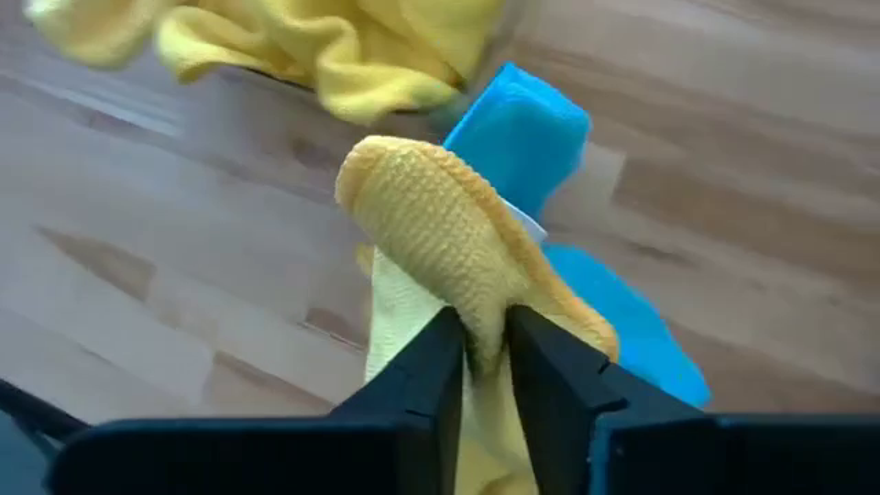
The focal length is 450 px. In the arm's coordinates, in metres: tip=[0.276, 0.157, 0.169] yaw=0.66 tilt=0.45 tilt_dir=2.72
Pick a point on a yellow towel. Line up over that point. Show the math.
Yellow towel: pixel (454, 261)
Where the gripper would land: (491, 324)
Error right in the picture ≈ -0.006 m
Error up in the picture ≈ 0.015 m
Picture right, in the arm's axes = (cos(yaw), sin(yaw)) = (cos(0.66), sin(0.66)) = (0.790, 0.613)
Picture up, in the arm's axes = (-sin(yaw), cos(yaw)) = (-0.613, 0.790)
Move = error right * picture right + error up * picture up = -0.006 * (0.790, 0.613) + 0.015 * (-0.613, 0.790) = (-0.014, 0.008) m
Goal = tip + move = (0.276, 0.157) + (-0.014, 0.008) = (0.262, 0.165) m
Length of the move = sqrt((-0.014)^2 + 0.008^2) = 0.016 m
Lined up before the move (within 0.02 m)? 0.016 < 0.02, so yes
